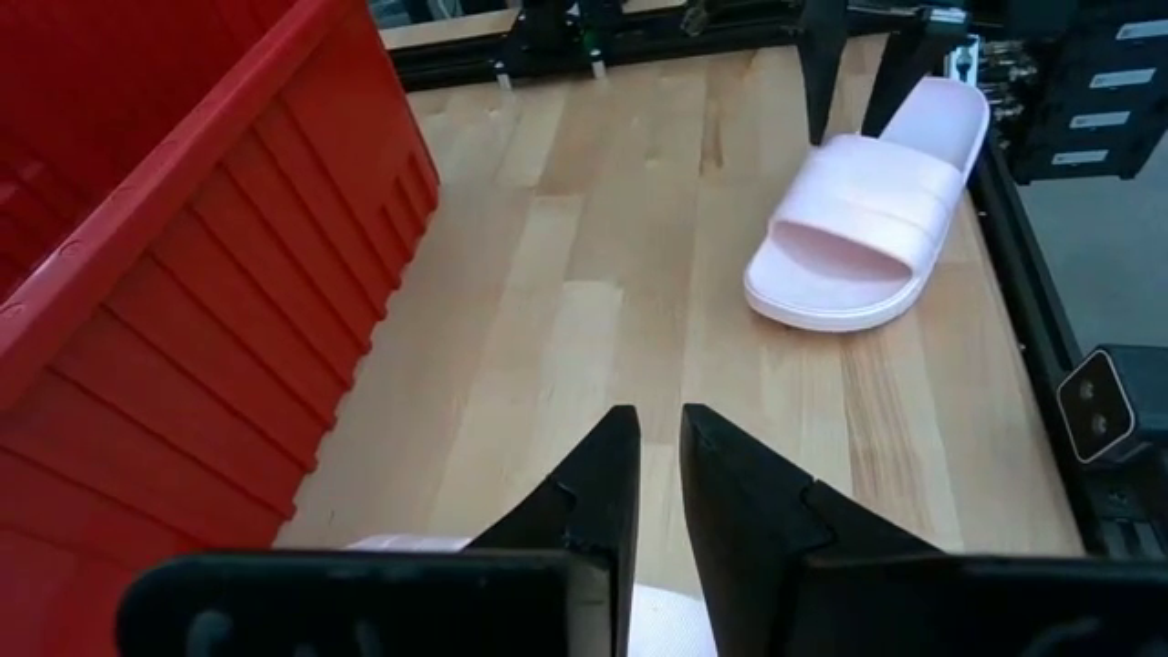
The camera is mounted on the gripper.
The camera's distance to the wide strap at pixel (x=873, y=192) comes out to 13.8in.
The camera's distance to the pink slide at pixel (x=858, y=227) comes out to 13.6in.
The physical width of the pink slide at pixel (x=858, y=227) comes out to 3.7in.
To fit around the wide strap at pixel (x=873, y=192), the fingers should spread 3.5in.
